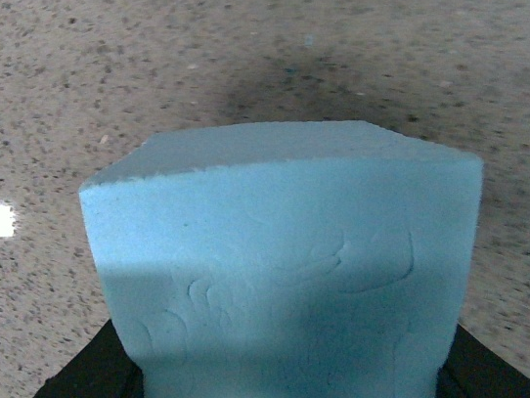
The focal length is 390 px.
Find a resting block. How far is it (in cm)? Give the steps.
Location: (279, 260)
Endpoints: (94, 259), (469, 259)
Apparent size = 469 - 94 = 375 px
Real size ≈ 5.7 cm
Depth = focal length · real size / apparent size = 390 · 5.7 / 375 = 5.9 cm
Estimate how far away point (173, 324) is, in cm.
6.1
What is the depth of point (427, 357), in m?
0.06
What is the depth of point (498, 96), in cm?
13.1
